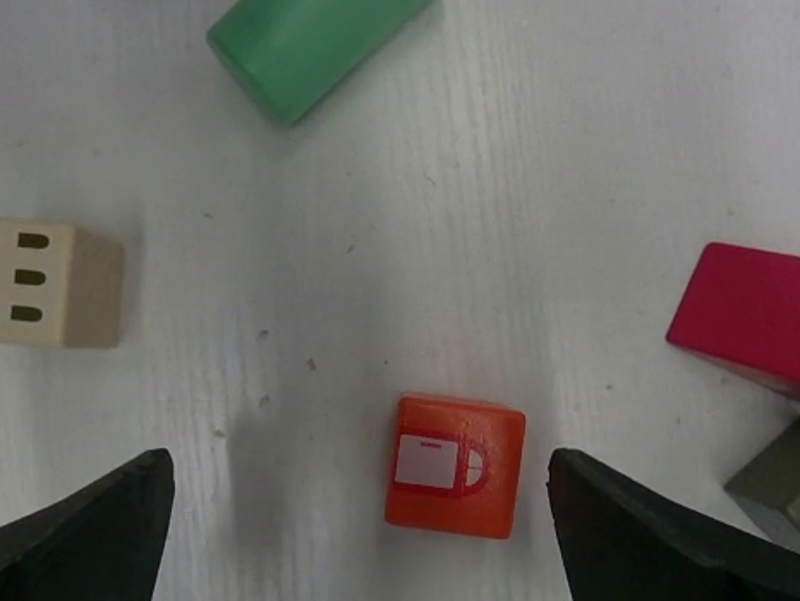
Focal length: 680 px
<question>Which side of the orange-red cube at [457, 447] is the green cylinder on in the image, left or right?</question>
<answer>Left.</answer>
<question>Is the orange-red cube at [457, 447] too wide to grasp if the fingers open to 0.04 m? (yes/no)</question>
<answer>No.</answer>
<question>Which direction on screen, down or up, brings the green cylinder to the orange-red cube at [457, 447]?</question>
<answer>Down.</answer>
